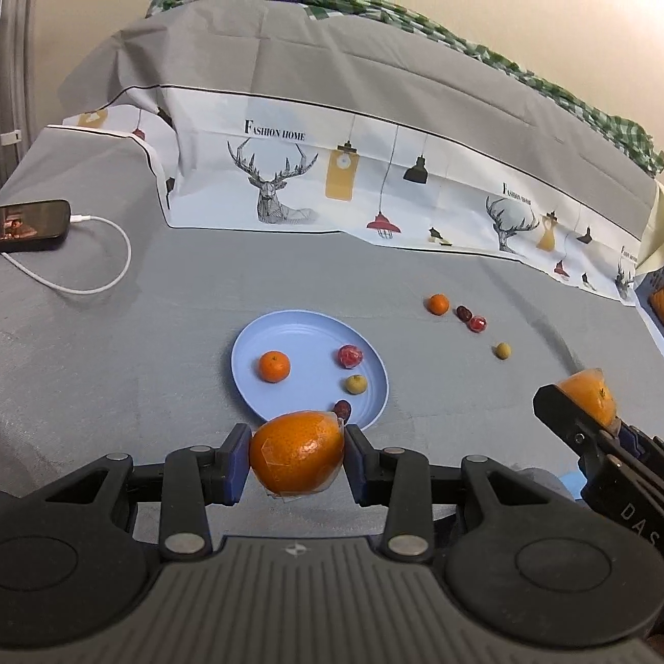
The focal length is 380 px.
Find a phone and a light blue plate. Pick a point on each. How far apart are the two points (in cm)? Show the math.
Phone: pixel (24, 227), depth ≈ 28.8 cm
Light blue plate: pixel (311, 337), depth ≈ 51.4 cm
Difference in the image plane ≈ 30.4 cm
Depth difference = 51.4 − 28.8 = 22.6 cm
Distance = √(difference in the image plane² + depth difference²) = √(30.4² + 22.6²) = 37.9 cm
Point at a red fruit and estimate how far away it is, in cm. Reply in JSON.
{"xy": [351, 356], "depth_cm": 48.7}
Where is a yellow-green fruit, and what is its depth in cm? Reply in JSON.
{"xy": [356, 383], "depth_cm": 46.3}
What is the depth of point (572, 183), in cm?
76.8
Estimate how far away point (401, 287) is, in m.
0.655
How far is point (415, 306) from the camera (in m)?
0.630
